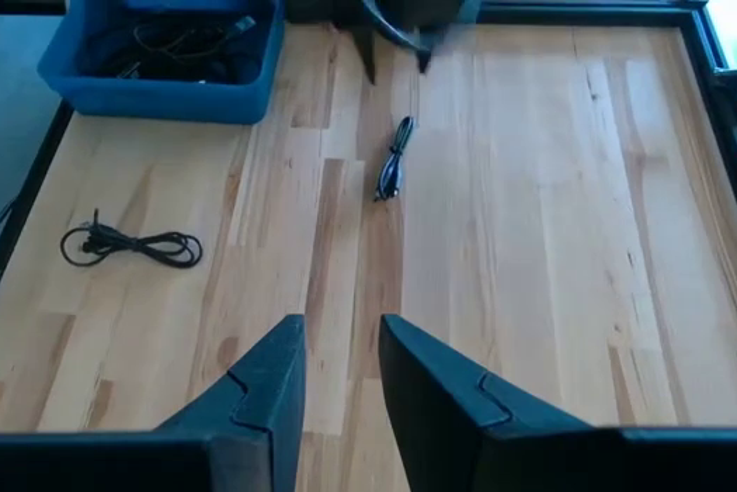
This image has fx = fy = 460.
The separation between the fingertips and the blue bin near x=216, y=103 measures 45 cm.
